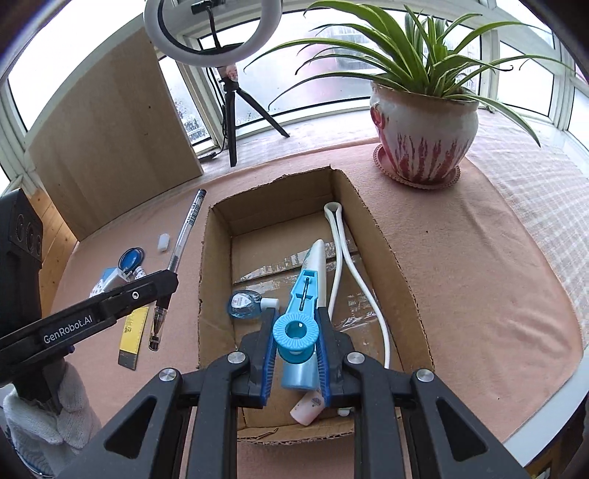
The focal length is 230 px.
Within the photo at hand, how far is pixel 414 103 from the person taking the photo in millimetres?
185

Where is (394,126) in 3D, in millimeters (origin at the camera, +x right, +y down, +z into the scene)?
(120, -158, 227)

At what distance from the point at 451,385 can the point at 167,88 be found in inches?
25.37

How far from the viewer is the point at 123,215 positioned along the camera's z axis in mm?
480

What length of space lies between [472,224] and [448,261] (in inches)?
3.18

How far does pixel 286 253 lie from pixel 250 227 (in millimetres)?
69

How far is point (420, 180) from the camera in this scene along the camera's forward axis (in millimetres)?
287

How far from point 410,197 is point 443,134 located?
10.9 cm

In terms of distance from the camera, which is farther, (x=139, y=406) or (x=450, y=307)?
(x=450, y=307)

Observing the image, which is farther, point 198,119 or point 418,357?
point 198,119

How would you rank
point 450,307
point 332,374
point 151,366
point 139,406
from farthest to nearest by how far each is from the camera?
point 151,366, point 450,307, point 332,374, point 139,406

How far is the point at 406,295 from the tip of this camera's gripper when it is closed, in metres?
0.089

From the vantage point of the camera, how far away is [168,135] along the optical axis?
383 millimetres

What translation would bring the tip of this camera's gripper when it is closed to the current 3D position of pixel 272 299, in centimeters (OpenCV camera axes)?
(-2.5, 0.7, 10.0)

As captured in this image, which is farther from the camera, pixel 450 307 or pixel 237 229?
pixel 237 229

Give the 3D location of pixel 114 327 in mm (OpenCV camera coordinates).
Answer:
(-302, 119, 275)

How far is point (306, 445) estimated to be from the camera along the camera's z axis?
152mm

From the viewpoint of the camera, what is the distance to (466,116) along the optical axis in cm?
17.1

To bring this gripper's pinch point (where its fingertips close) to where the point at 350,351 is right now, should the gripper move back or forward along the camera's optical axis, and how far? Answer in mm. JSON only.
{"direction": "back", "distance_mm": 45}

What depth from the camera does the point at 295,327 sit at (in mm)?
99

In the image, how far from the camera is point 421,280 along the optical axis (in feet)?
0.717

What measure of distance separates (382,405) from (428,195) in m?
0.311

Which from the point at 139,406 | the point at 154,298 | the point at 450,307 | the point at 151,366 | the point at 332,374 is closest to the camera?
the point at 139,406

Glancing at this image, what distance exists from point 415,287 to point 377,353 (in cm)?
8.3

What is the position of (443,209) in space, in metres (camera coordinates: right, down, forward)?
(0.205, -0.065, 0.262)

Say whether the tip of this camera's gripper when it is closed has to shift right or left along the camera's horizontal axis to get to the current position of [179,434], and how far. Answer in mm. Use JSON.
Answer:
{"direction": "left", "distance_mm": 39}

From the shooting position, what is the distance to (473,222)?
23.8cm
